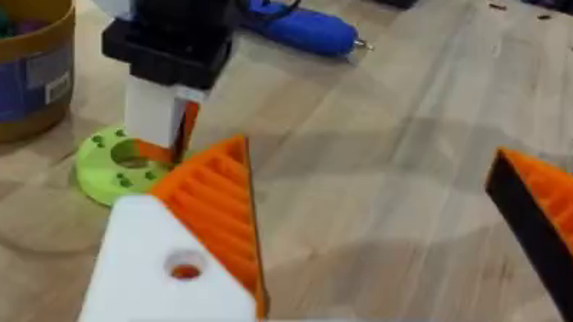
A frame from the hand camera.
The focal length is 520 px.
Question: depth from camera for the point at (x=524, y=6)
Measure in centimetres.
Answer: 88.2 centimetres, roughly.

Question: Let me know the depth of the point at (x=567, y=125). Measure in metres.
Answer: The camera is 0.586 metres from the point at (x=567, y=125).

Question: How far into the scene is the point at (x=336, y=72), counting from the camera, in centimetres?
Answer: 59.9 centimetres from the camera.

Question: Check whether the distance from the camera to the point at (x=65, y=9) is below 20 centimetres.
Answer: no

